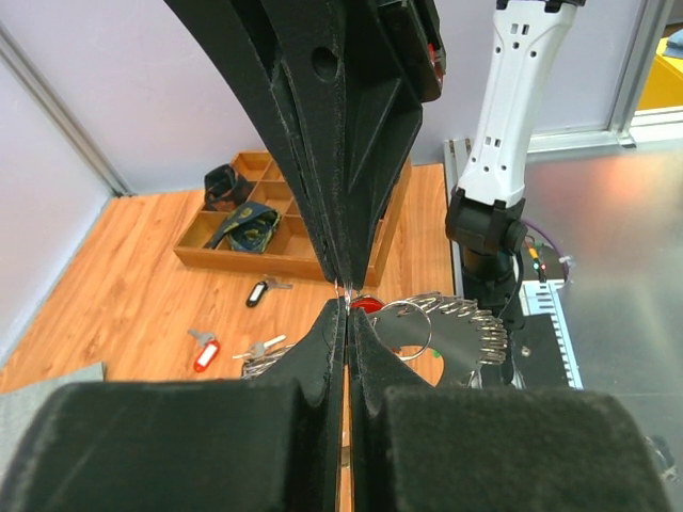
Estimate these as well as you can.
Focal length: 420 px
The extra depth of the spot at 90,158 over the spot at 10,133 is 14.9 cm.
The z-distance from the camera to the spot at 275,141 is 14.1 cm.
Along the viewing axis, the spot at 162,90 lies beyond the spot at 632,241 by 18.7 cm.
